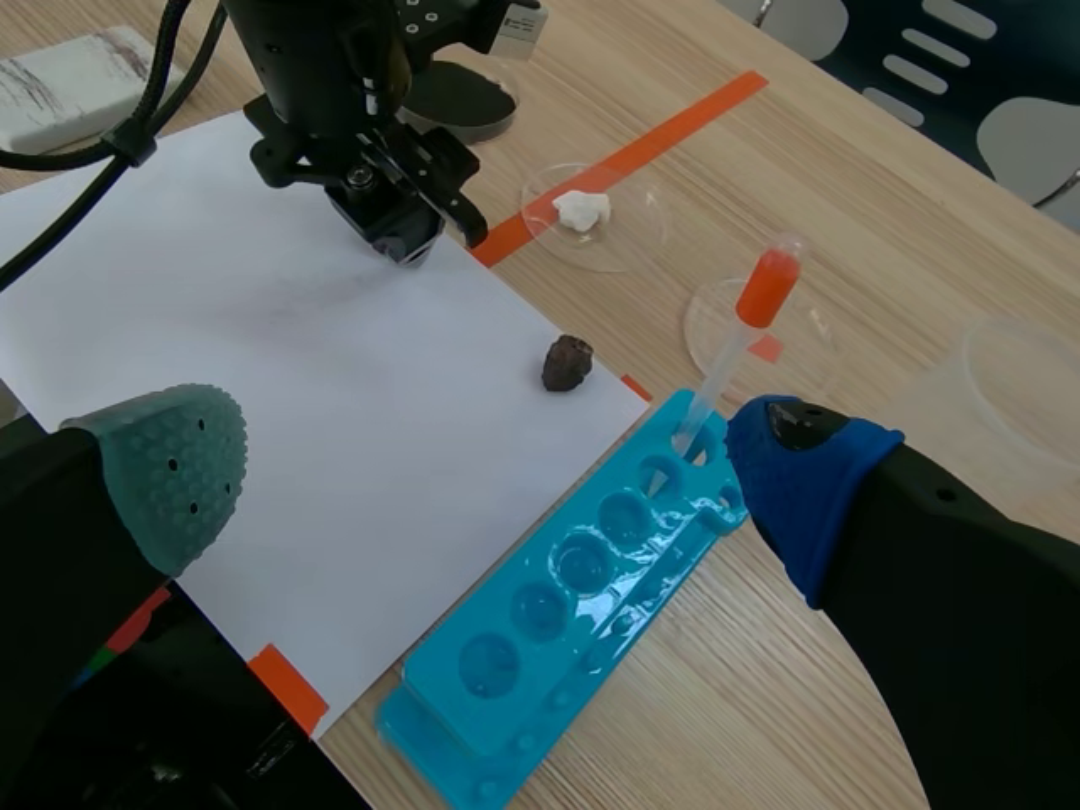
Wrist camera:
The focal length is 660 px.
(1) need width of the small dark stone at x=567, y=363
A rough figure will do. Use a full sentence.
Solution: Side to side, the width of the small dark stone at x=567, y=363 is about 2 centimeters.
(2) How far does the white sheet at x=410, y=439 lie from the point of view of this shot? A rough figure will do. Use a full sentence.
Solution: The white sheet is at a depth of 30 centimeters.
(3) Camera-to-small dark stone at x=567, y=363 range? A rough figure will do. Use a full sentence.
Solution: The camera is separated from the small dark stone at x=567, y=363 by 32 centimeters.
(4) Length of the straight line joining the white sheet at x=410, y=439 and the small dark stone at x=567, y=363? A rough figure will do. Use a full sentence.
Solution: Measured point to point, the white sheet at x=410, y=439 and the small dark stone at x=567, y=363 are 8 centimeters apart.
